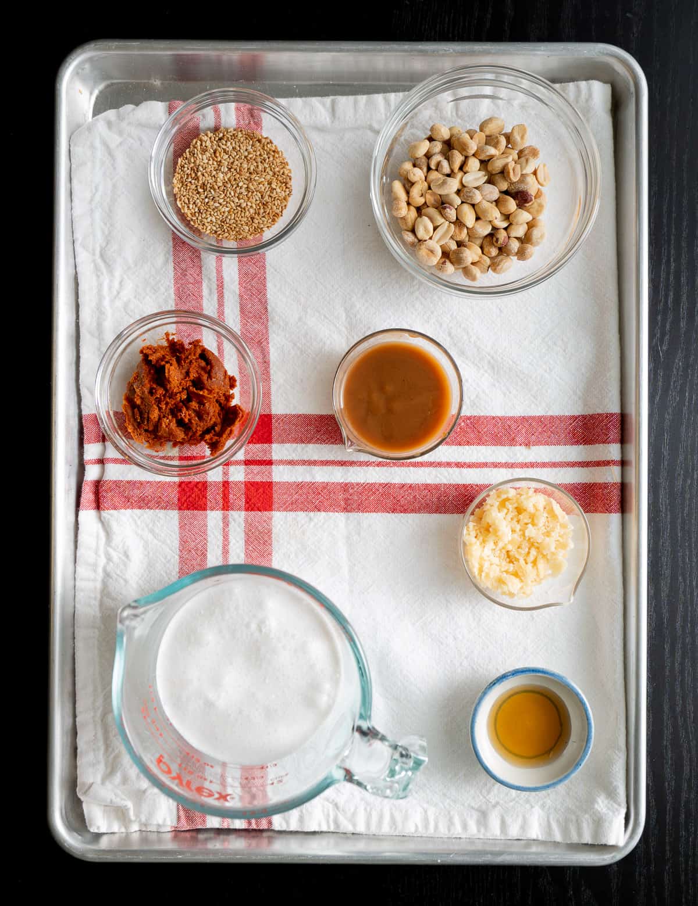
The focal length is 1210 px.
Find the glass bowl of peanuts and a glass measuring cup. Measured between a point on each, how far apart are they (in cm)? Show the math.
Glass bowl of peanuts: at (485, 181), depth ~ 63.5 cm
Glass measuring cup: at (250, 782), depth ~ 60.0 cm
Gap in the image plane ~ 33.1 cm
Depth gap = 63.5 - 60.0 = 3.5 cm
Distance = sqrt(gap in the image plane**2 + depth gap**2) = sqrt(33.1**2 + 3.5**2) = 33.3 cm
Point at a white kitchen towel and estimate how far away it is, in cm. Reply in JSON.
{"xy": [359, 496], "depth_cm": 65.0}
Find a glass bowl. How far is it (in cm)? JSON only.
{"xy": [543, 131], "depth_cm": 65.4}
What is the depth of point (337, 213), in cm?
65.0
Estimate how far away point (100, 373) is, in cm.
64.2
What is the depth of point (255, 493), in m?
0.65
